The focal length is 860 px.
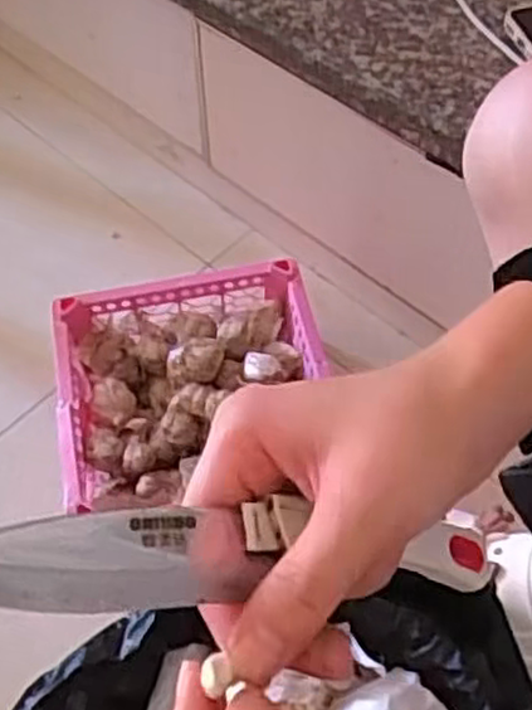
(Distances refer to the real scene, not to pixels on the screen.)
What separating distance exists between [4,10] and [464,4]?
0.627 meters

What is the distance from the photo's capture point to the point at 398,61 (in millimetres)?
625

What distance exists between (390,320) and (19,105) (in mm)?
556

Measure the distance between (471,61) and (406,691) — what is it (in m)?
0.435

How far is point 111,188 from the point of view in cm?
99.2

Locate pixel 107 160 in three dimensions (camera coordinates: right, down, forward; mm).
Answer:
(-190, -232, 1008)

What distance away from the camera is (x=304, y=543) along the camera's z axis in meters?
0.243

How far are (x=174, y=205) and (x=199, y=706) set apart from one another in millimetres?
778

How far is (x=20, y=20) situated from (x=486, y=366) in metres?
0.931

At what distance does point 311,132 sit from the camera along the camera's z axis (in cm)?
74.0

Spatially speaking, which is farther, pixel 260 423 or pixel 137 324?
pixel 137 324

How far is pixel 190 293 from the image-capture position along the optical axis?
78.2 cm

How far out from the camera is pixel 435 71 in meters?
0.616

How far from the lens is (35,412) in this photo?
0.810 metres

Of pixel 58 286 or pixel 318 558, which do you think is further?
pixel 58 286

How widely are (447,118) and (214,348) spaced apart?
26.8 centimetres

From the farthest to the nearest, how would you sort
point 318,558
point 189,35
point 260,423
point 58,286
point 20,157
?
1. point 20,157
2. point 58,286
3. point 189,35
4. point 260,423
5. point 318,558

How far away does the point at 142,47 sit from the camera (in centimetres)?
84.8

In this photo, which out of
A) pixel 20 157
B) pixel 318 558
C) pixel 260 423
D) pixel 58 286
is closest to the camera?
pixel 318 558

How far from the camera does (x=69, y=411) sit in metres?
0.711

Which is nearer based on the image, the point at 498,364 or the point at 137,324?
the point at 498,364

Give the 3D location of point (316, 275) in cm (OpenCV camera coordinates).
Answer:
(5.4, -8.6, 91.1)

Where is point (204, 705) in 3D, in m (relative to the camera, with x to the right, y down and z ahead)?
(-0.016, 0.090, 0.233)
